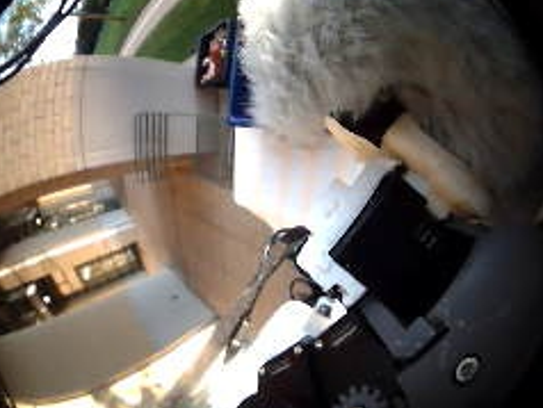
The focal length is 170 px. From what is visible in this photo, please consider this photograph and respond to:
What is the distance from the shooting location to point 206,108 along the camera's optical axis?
1383 millimetres

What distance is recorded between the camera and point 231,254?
196.7 centimetres

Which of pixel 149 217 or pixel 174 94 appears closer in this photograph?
pixel 174 94

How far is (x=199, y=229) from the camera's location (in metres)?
2.259

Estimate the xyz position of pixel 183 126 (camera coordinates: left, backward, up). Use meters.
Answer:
(0.715, -1.244, 0.649)

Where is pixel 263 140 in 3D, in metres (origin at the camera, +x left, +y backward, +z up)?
(0.018, -0.417, 0.160)

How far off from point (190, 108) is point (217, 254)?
5.690 ft

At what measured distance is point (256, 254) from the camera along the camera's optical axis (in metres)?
1.708

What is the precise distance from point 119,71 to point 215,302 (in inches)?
129.83

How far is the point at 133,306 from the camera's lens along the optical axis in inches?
99.13

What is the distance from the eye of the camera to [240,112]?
1.146 feet

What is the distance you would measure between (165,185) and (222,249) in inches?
63.71

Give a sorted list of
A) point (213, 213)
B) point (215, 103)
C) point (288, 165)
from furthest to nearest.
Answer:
1. point (213, 213)
2. point (215, 103)
3. point (288, 165)

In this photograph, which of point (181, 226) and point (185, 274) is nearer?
point (181, 226)

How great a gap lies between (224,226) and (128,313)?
3.000m

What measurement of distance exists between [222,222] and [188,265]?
1710mm

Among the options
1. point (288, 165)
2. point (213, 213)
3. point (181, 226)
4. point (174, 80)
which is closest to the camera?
point (288, 165)

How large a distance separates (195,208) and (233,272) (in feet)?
3.260

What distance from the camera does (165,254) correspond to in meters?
3.637

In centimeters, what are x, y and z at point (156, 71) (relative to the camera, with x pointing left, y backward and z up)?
(85.7, -93.1, 103.1)

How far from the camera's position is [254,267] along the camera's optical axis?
1.785 metres

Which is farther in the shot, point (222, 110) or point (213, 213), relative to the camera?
point (213, 213)

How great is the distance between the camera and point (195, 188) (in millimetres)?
2075
